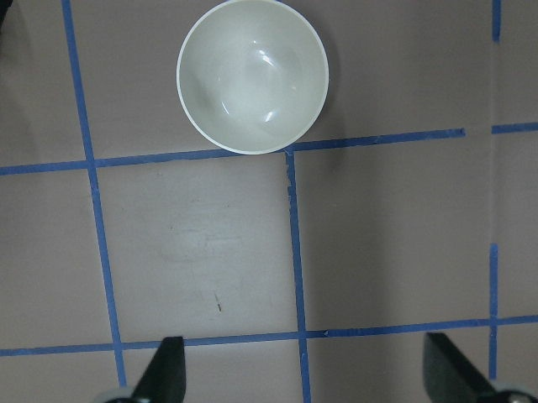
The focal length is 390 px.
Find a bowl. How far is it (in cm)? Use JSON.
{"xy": [253, 70], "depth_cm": 44.7}
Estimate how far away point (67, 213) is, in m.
0.48
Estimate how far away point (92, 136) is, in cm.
46.7
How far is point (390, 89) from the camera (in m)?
0.45
